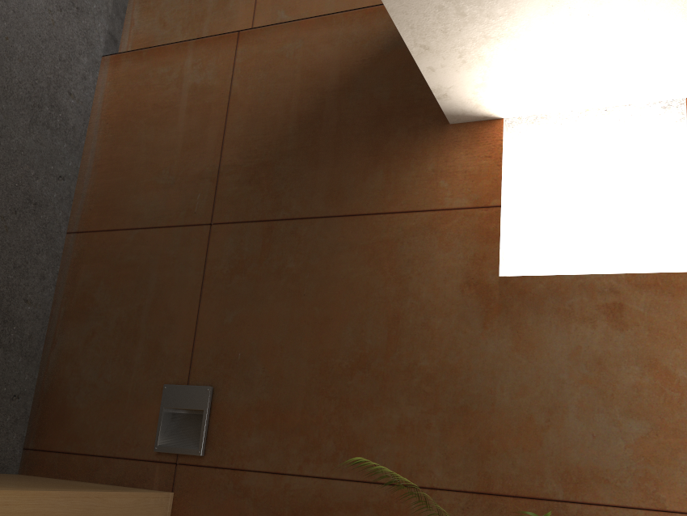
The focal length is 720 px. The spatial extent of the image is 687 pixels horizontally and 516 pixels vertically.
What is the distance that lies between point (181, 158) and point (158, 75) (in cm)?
49

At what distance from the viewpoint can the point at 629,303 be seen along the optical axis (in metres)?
2.27

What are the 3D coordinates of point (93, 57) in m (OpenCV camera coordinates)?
(-1.23, -0.98, 3.52)

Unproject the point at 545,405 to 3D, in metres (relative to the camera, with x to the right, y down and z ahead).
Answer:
(0.64, 0.47, 2.27)

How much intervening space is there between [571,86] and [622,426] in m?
1.10

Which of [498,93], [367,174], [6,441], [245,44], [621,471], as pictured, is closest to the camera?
[621,471]

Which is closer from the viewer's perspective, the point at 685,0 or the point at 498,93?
the point at 685,0

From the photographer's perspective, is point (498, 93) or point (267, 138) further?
point (267, 138)

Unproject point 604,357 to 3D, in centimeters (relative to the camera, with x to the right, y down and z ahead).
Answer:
(82, 31, 225)

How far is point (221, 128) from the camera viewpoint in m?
3.14

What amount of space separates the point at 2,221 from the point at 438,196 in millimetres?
1808

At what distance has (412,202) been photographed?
2.67 meters

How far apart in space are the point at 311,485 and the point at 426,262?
0.88m

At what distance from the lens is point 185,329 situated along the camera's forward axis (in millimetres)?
2896

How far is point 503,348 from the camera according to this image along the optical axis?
2.38 metres

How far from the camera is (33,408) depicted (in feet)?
10.1

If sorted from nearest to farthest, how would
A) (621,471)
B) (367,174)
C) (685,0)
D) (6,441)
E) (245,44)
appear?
(685,0) < (621,471) < (367,174) < (6,441) < (245,44)

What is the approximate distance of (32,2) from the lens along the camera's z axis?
318 centimetres

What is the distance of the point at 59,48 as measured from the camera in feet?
10.9

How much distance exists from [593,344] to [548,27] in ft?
3.21

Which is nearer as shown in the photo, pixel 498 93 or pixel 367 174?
pixel 498 93

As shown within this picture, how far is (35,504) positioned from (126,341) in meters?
0.98

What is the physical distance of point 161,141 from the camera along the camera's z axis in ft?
10.7
